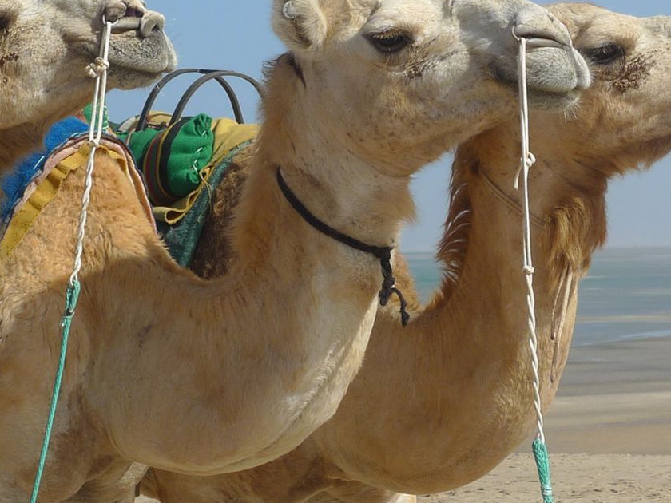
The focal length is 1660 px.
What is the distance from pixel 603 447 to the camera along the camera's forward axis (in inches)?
670

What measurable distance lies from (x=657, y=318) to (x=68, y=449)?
37305 mm

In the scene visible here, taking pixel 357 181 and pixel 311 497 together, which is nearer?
pixel 357 181

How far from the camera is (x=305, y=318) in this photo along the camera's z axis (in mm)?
4517

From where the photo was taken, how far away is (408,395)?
5.08 metres

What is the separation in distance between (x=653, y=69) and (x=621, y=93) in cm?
12

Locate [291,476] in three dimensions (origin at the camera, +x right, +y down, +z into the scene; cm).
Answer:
(-14, 72, 537)

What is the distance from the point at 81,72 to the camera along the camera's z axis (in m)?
4.24

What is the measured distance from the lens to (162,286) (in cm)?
491

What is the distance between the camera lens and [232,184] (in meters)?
5.71

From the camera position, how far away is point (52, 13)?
4.29 metres

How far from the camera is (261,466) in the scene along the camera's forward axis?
5.40 meters

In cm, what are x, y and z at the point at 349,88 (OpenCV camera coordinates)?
(4, -45, 454)

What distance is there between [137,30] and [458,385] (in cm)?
152

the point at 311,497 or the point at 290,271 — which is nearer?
the point at 290,271

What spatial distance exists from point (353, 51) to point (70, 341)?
46.7 inches

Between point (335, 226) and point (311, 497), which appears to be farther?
point (311, 497)

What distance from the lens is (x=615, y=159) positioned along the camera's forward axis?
502 centimetres

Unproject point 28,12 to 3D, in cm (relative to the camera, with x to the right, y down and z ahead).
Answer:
(-80, -63, 428)

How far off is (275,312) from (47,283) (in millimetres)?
766

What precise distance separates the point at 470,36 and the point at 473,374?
1.09 meters
